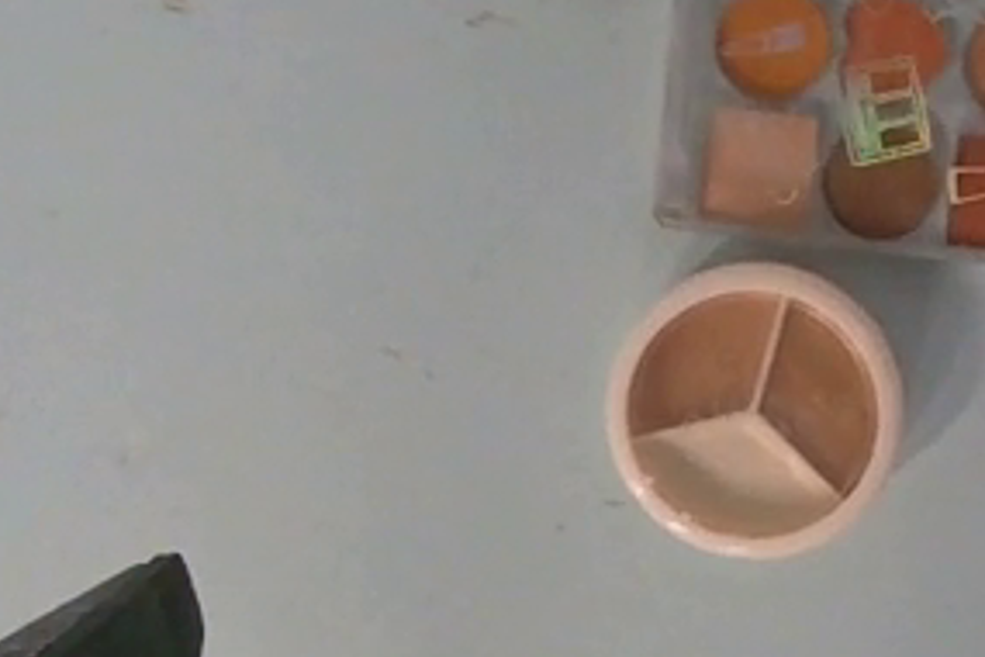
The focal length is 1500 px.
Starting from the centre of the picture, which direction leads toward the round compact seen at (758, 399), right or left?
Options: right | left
right
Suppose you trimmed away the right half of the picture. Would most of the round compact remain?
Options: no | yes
no
